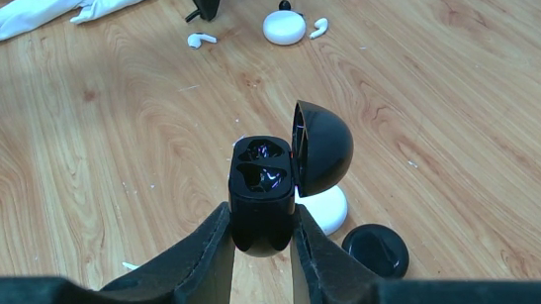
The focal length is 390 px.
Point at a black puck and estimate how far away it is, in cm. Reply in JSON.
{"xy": [374, 245], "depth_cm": 28.0}
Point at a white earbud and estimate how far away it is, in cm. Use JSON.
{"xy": [196, 39], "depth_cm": 43.9}
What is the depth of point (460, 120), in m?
0.375
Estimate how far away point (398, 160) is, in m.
0.347
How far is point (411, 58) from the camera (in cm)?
42.8
